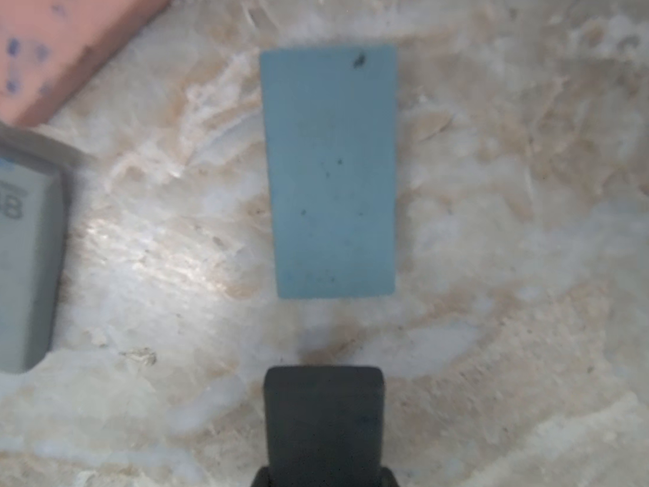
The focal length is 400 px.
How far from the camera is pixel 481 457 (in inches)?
4.03

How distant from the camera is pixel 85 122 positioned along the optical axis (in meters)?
0.085

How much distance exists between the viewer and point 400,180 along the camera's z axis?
3.38 inches

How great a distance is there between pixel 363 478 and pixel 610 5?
0.099 m

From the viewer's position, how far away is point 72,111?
8.4 cm

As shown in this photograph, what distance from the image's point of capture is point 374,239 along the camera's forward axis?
0.079 metres

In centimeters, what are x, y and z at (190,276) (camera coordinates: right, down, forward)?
(-3.1, 0.7, 9.2)

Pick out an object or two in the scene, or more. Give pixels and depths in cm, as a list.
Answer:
- black eraser [323, 438]: 7.9 cm
- blue eraser [331, 172]: 7.6 cm
- pink eraser [46, 9]: 7.1 cm

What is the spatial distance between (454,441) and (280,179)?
0.077 meters

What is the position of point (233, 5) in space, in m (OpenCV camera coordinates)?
(-0.017, -0.043, 0.079)

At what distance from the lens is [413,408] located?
0.099 meters

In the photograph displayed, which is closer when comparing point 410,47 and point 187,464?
point 410,47

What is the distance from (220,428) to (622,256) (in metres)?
0.104

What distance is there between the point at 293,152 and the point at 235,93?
0.062 feet

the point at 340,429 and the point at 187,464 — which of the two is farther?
the point at 187,464

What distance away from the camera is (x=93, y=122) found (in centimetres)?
8.4

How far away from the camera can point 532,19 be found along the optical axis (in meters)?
0.078
